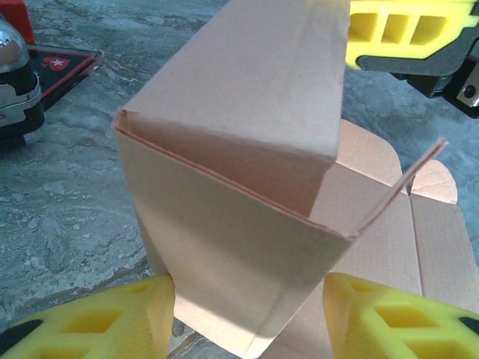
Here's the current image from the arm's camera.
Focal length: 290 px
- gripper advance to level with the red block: 14.3 cm
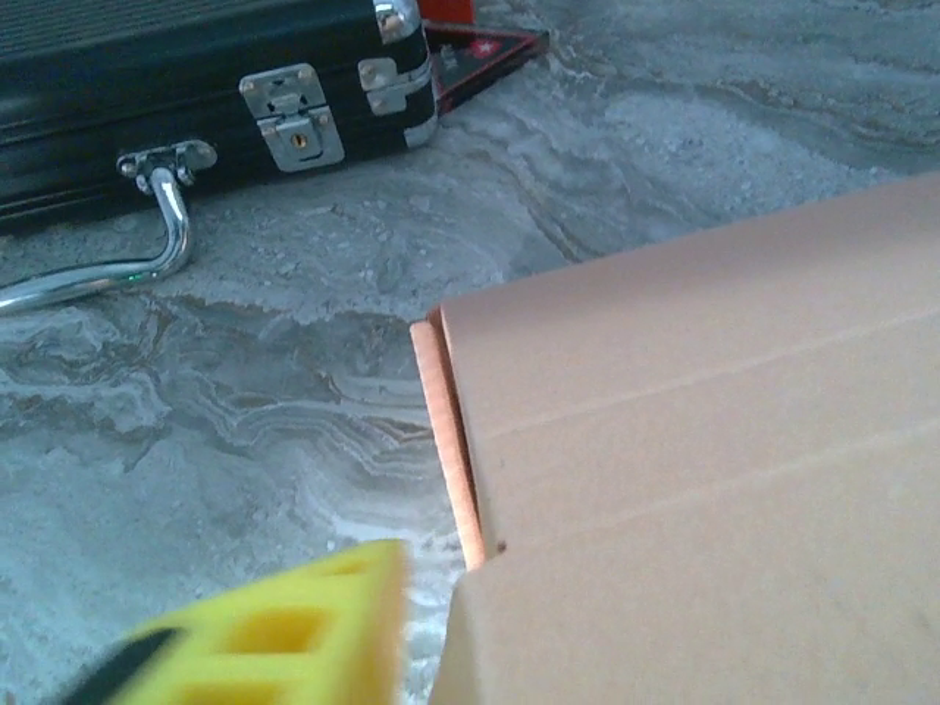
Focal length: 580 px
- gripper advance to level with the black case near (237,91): 14.9 cm
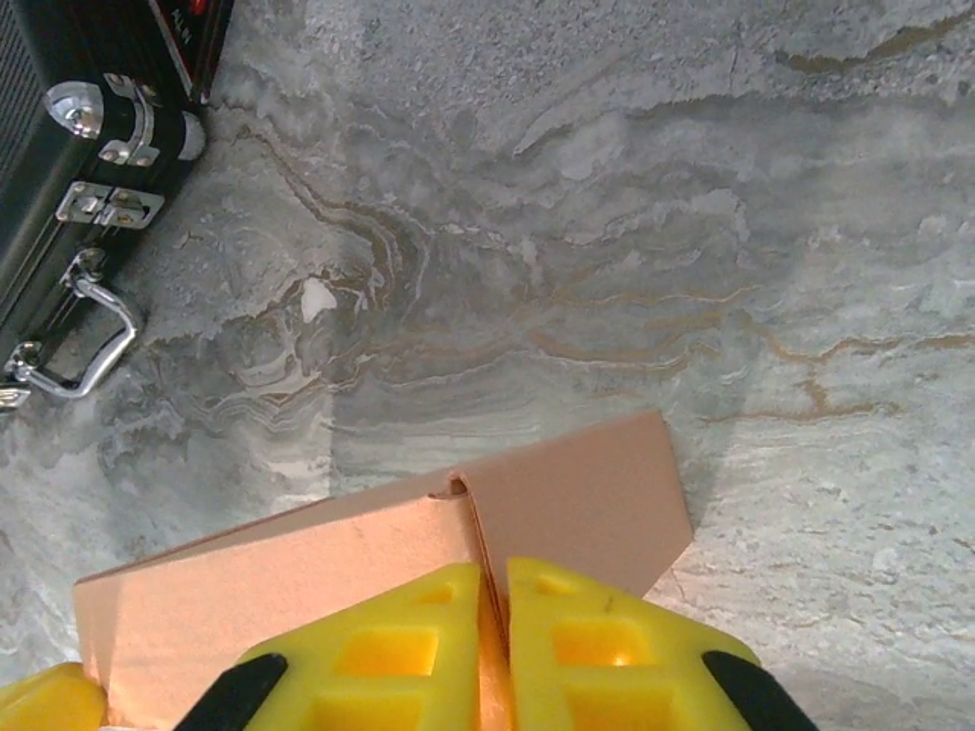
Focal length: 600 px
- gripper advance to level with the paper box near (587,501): 3.7 cm
